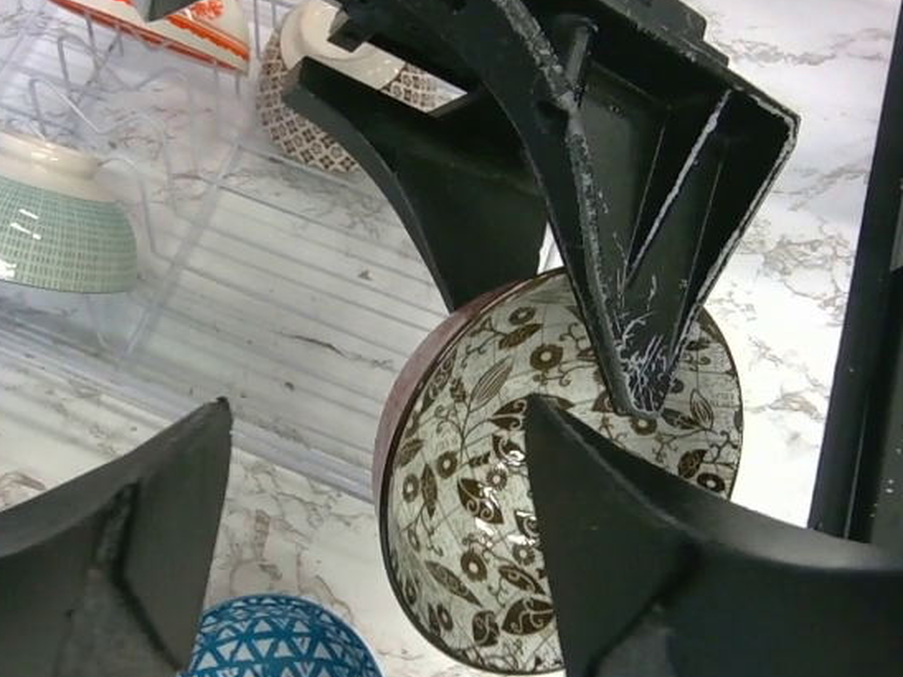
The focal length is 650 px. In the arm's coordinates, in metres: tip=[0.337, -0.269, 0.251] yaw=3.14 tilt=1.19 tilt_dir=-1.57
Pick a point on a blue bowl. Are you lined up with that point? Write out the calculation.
Blue bowl: pixel (279, 666)
Going straight down, the gripper lands at: (377, 422)
Error right in the image ≈ -0.056 m
Error up in the image ≈ -0.089 m
Image right, in the arm's axes = (cos(yaw), sin(yaw)) = (cos(3.14), sin(3.14)) = (-1.000, 0.002)
Image up, in the arm's axes = (-sin(yaw), cos(yaw)) = (-0.002, -1.000)
Move = error right · image right + error up · image up = -0.056 · (-1.000, 0.002) + (-0.089) · (-0.002, -1.000) = (0.056, 0.089) m
Goal = tip + move = (0.337, -0.269) + (0.056, 0.089) = (0.393, -0.180) m
Length of the move = √(0.056² + 0.089²) = 0.105 m
Lined up (within 0.02 m)? 0.105 ≥ 0.02, so no
